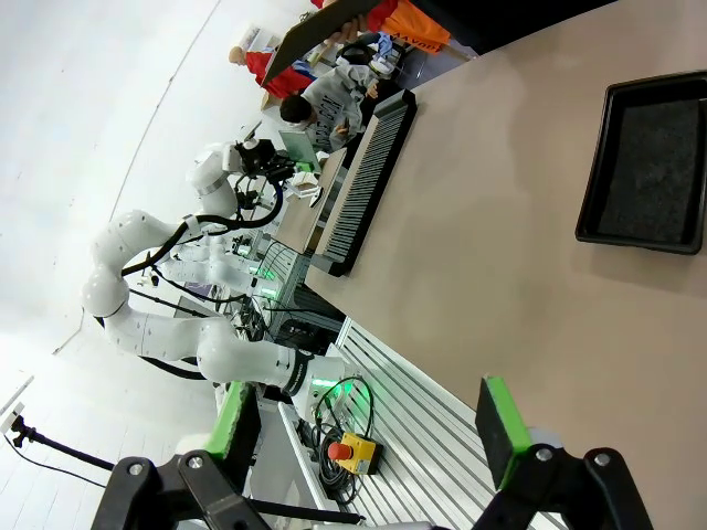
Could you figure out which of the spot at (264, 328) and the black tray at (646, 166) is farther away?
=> The spot at (264, 328).
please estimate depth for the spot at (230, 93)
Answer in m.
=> About 4.755 metres.
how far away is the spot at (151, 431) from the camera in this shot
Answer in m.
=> About 3.539 metres.
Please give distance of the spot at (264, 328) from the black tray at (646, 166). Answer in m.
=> About 2.008 metres.
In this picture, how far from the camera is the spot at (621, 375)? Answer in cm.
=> About 27.9 centimetres.
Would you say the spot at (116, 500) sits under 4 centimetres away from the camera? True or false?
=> False.
